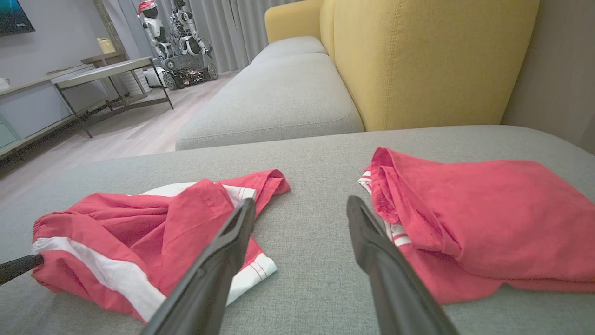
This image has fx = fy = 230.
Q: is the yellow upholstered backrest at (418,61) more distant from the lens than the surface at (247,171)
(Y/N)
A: Y
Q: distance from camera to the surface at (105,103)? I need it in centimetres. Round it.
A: Approximately 241cm.
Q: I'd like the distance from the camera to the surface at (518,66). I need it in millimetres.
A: Maybe 457mm.
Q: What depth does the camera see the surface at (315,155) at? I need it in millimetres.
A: Its depth is about 373mm.
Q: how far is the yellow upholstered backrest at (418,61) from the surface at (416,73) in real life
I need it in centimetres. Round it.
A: Close to 2cm.
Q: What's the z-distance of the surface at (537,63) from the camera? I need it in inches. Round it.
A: Depth: 17in.
